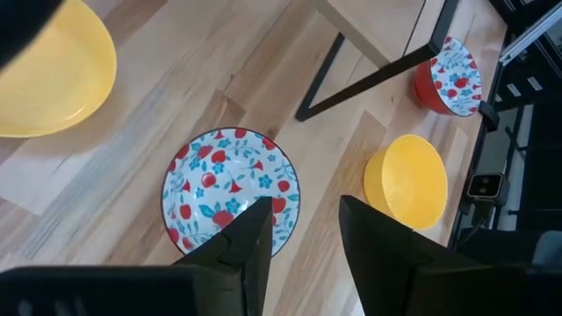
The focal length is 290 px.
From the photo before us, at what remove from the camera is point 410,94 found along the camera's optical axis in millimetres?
436

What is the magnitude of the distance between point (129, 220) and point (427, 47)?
0.27m

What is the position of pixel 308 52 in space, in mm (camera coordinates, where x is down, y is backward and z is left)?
(-138, -360, -33)

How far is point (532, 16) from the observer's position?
1.893 feet

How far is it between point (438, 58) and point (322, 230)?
1.066 ft

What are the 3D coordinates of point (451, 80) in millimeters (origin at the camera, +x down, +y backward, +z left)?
(-127, -445, -266)

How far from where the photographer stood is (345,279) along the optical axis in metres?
0.33

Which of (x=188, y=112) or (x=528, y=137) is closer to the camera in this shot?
(x=188, y=112)

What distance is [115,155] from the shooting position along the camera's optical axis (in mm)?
248

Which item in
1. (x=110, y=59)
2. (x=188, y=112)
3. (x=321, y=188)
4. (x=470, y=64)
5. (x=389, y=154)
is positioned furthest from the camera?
(x=470, y=64)

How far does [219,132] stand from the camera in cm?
23.8

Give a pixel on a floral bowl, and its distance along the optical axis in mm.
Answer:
[230,195], 280 mm

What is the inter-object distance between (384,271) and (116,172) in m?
0.24

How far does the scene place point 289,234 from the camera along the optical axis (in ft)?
0.83

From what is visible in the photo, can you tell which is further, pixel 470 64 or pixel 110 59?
pixel 470 64

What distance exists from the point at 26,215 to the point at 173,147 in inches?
4.74

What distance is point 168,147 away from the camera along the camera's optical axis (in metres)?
0.27

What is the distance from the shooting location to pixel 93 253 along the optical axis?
231 mm
